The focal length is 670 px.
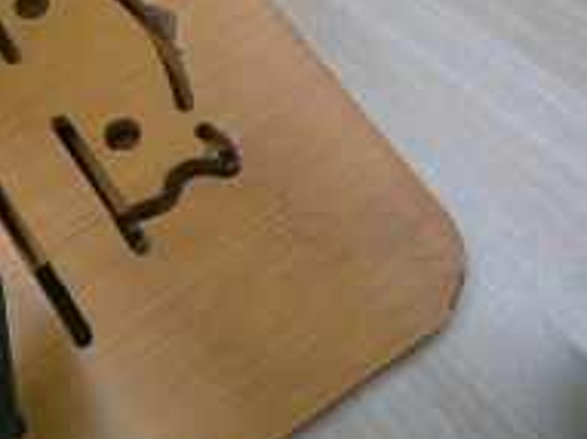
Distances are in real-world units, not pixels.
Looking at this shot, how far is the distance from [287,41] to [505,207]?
1.88 inches

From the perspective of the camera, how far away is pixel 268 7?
0.122m

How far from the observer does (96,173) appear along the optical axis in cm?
10.6

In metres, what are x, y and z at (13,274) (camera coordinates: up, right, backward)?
(-0.008, -0.040, -0.092)

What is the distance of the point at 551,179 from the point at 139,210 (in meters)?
0.071

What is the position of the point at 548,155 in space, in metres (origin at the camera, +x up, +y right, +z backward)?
(0.011, 0.045, -0.123)

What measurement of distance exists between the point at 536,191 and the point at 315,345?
0.049 meters

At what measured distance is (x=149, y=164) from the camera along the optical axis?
4.09 inches

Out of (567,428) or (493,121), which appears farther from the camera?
(493,121)

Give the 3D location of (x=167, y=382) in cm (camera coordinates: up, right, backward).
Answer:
(-2.4, -1.9, -9.8)

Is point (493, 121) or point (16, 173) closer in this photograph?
point (16, 173)

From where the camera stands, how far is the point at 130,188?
104mm

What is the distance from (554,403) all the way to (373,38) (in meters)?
0.078

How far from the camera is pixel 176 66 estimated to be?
11.6 centimetres

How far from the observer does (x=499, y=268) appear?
11.3 cm

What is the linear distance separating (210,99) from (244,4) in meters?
0.020

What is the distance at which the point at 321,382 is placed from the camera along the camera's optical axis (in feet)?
0.327

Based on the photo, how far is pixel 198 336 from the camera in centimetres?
10.0

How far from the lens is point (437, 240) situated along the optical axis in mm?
109

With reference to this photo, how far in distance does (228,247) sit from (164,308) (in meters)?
0.014
